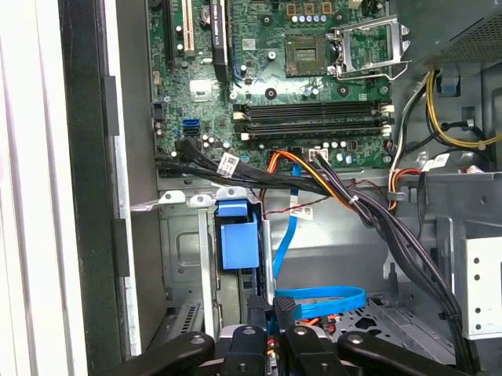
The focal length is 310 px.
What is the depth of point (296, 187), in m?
0.273
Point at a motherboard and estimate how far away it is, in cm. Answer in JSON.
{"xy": [246, 82], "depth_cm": 31.7}
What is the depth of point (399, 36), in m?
0.299
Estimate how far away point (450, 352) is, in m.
0.235
